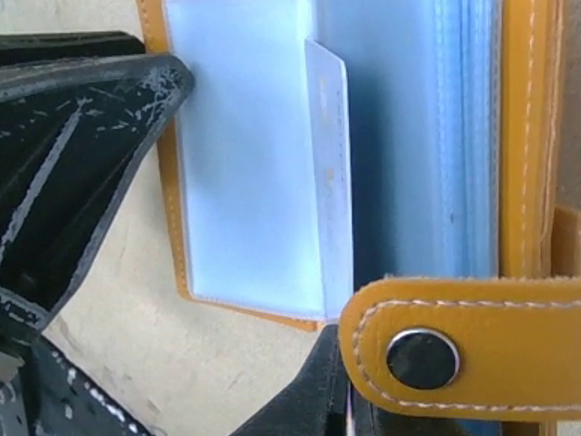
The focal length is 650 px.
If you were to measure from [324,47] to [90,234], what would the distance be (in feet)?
0.278

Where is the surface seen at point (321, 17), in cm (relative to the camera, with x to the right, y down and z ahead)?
(0.7, -4.2, 14.2)

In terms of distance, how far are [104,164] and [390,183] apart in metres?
0.091

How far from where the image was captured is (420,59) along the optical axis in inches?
4.37

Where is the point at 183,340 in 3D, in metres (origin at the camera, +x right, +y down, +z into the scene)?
(-0.042, 0.049, 0.259)

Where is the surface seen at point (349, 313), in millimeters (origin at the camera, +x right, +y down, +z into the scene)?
(8, 13, 88)

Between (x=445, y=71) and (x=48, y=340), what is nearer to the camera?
(x=445, y=71)

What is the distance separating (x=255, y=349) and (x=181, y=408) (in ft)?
0.232

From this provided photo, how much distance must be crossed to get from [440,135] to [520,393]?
0.045 metres

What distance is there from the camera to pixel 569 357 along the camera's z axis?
0.082 m

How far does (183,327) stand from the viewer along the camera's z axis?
25.6cm

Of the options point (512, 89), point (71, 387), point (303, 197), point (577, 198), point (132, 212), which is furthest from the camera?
point (71, 387)

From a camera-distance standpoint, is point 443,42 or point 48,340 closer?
point 443,42

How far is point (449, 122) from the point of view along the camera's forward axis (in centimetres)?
10.5

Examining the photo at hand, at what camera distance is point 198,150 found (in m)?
0.193

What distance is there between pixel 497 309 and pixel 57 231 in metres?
0.132

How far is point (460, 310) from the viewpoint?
3.28 inches

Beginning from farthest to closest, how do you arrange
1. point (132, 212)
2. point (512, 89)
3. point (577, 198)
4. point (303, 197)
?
point (132, 212) > point (303, 197) > point (577, 198) > point (512, 89)

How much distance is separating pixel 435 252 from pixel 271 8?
0.271 feet

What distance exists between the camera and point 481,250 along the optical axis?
0.108 metres

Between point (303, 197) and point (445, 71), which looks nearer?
point (445, 71)

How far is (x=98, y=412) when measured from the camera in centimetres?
33.5

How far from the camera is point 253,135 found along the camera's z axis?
0.180 metres
